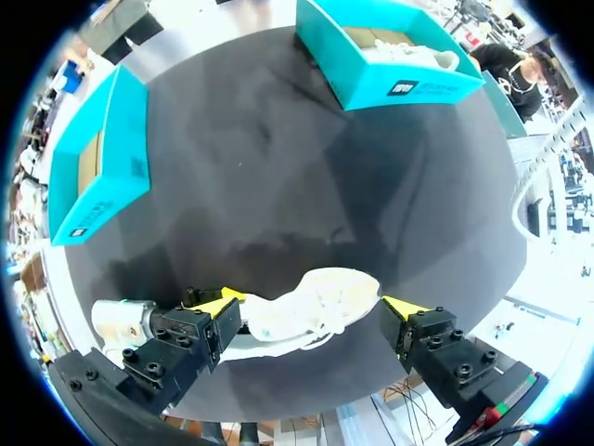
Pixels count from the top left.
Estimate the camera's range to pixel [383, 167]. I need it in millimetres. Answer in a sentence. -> Relative to the camera, pixel [383, 167] sits at a depth of 330 mm.
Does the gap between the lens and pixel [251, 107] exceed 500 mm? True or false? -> False
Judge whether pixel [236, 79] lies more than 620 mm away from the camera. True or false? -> False
